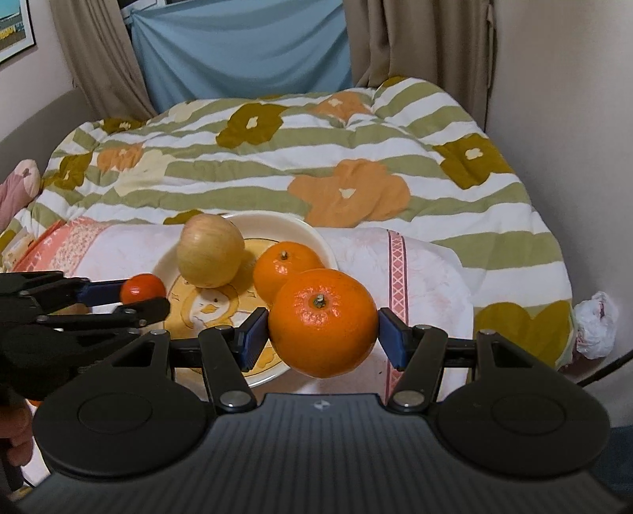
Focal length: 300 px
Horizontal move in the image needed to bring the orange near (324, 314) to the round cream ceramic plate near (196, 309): left.
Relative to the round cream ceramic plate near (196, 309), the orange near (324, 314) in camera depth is closer.
